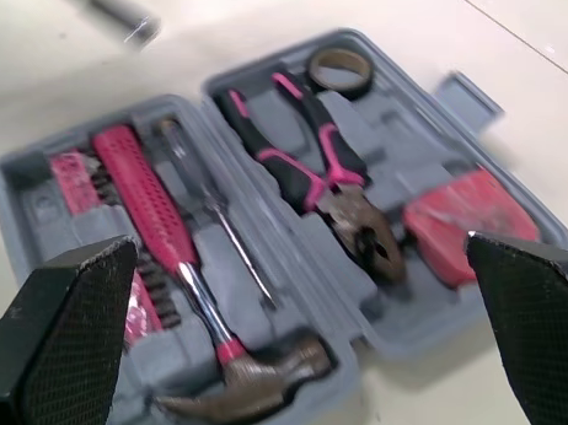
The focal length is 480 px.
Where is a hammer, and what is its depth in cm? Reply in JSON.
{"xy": [257, 388], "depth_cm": 20.1}
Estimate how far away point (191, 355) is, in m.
0.210
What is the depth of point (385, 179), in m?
0.262
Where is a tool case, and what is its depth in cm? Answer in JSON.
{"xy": [413, 136], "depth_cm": 28.0}
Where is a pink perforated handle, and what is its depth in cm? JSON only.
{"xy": [156, 219], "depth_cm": 24.7}
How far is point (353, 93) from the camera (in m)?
0.303
